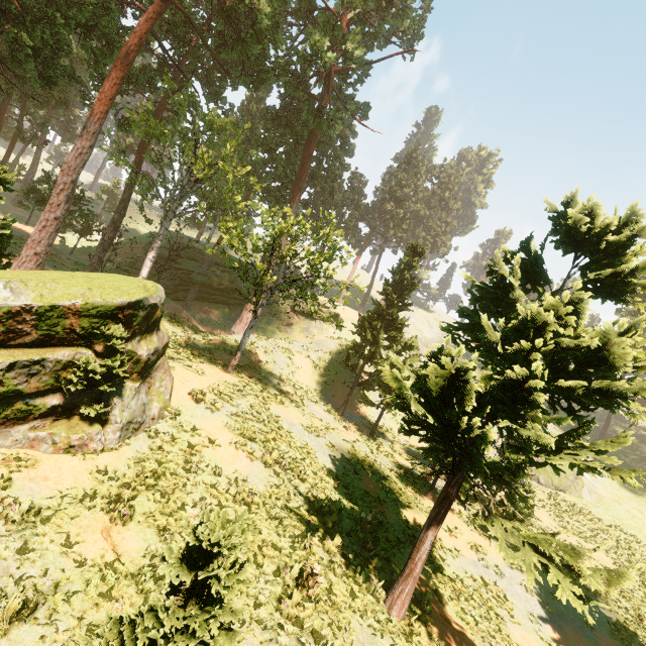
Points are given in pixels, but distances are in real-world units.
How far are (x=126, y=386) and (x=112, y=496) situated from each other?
3.36 metres

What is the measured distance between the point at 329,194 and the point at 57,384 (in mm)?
45865

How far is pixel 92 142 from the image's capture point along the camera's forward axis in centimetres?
2030

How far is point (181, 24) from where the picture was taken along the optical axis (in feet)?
82.8

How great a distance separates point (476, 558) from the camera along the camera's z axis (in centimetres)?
1548

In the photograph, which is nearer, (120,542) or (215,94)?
(120,542)

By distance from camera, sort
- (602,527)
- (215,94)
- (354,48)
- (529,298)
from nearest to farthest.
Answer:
(354,48)
(602,527)
(215,94)
(529,298)

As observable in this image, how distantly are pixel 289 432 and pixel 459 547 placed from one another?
9.95 metres

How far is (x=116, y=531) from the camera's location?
303 inches

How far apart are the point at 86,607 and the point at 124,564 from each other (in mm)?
1064

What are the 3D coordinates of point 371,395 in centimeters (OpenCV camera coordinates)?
(518, 764, 3419)

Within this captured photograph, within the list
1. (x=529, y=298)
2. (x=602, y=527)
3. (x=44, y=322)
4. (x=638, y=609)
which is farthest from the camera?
(x=529, y=298)

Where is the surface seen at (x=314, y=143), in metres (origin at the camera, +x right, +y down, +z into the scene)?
(-0.80, -16.73, 30.16)

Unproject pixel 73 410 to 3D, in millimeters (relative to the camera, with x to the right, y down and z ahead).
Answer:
(-7287, 2547, 9422)

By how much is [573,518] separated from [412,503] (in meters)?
19.8

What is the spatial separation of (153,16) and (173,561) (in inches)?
1169

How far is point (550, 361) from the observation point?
7.94 m

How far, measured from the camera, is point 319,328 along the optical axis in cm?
4416

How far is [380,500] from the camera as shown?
610 inches

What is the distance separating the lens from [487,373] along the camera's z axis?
8.12m

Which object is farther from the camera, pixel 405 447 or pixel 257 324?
pixel 257 324

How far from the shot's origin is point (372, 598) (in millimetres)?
9461
